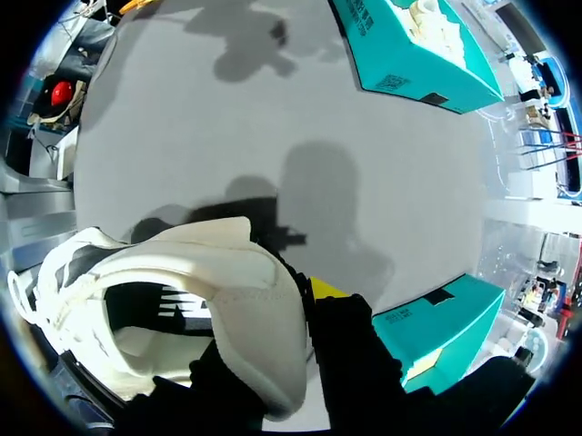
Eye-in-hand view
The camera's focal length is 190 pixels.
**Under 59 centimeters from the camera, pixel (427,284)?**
Yes.

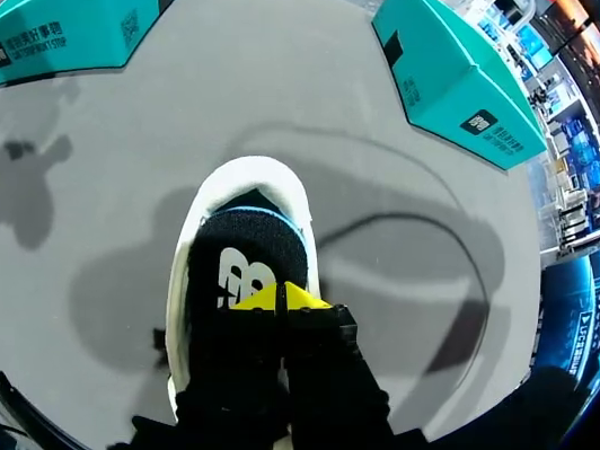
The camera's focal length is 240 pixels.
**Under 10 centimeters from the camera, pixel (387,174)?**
No.

